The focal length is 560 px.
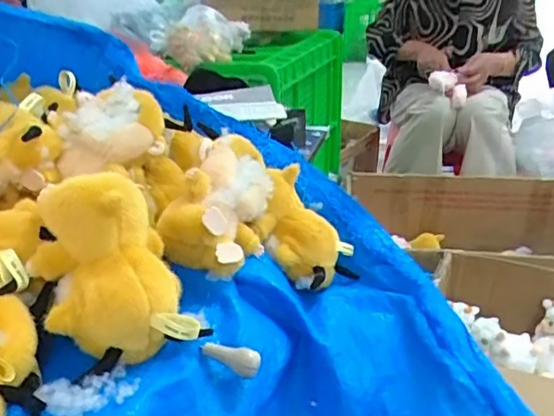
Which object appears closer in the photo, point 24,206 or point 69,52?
point 24,206

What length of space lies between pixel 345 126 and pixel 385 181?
1.481ft

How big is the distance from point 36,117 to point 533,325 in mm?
978

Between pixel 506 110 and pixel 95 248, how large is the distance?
1549 mm

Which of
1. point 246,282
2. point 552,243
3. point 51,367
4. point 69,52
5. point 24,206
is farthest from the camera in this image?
point 552,243

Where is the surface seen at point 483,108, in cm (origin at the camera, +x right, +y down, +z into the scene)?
(57.9, -27.9, 158.1)

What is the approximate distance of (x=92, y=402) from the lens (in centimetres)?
36.8

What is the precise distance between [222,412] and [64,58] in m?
0.506

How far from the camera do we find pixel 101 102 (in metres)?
0.563

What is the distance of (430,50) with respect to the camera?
144.6cm

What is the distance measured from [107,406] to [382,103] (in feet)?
5.558

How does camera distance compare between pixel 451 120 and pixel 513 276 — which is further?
pixel 451 120

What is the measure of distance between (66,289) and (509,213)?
140.4 centimetres

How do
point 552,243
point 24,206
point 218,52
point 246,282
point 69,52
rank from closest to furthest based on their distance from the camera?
point 24,206 < point 246,282 < point 69,52 < point 218,52 < point 552,243

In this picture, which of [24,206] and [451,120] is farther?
[451,120]

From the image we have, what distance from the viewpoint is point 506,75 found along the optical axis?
5.511 ft

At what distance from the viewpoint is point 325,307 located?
57.5cm

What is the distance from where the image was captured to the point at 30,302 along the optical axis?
16.45 inches

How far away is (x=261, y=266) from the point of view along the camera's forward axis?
55.1 centimetres

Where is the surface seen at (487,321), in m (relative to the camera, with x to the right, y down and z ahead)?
(0.411, 0.222, 1.104)

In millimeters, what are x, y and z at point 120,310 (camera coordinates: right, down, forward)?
(-111, 73, 401)

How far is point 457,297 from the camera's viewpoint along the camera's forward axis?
1118mm

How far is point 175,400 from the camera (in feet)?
1.333
